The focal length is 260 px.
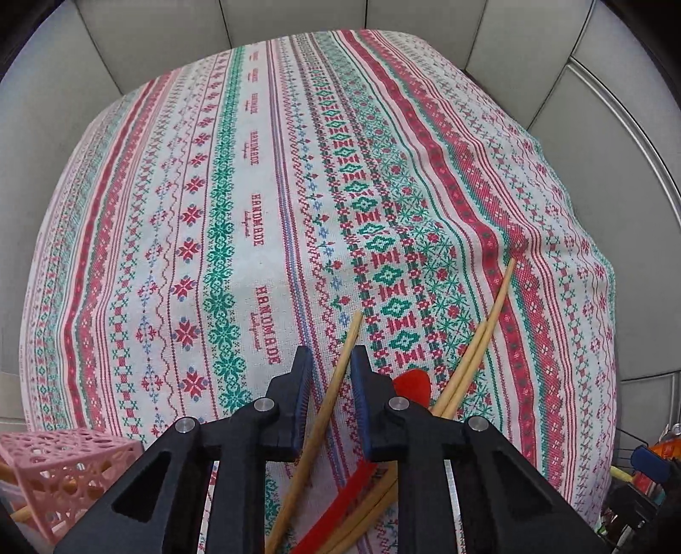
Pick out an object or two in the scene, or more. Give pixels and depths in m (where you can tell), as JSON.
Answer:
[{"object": "pink basket", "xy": [64, 469]}, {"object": "red spoon", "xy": [415, 384], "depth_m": 0.116}, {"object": "cloth", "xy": [256, 192], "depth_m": 0.164}]

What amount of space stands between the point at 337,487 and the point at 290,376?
0.075 m

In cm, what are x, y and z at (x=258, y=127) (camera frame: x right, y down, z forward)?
(-6.3, -13.7, 18.6)

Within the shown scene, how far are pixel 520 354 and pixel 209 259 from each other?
0.660ft

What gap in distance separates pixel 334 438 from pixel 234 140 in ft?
0.740

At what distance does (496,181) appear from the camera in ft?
0.545

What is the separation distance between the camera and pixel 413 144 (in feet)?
0.579

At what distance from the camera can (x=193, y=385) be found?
4.86 inches

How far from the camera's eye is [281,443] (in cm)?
6.3

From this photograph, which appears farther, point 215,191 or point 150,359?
point 215,191

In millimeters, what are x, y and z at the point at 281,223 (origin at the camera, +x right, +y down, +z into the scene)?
(-32, -40, 156)

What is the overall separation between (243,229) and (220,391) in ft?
0.322

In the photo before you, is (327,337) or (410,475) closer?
(410,475)

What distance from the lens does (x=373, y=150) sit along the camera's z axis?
17.5 centimetres

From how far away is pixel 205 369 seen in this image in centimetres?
12.7

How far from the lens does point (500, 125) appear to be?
0.626ft

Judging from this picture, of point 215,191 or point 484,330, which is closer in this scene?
point 484,330

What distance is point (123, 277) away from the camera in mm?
147
